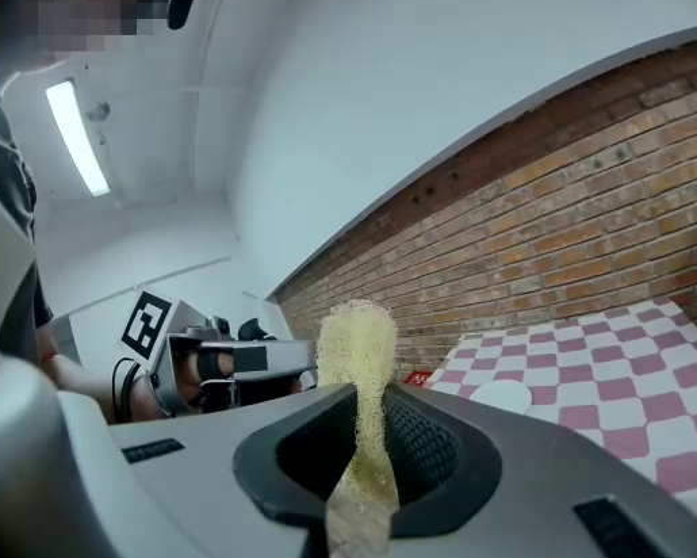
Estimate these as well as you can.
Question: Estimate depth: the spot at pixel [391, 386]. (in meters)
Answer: Maybe 0.094 m.

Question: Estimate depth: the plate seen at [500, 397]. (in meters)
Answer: Maybe 0.372 m.

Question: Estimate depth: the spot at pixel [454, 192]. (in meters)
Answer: Maybe 0.679 m.

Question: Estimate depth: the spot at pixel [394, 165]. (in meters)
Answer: Maybe 0.686 m.

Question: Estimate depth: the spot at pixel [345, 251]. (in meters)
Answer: Maybe 1.275 m.

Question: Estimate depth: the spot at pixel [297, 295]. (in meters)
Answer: Maybe 2.095 m.

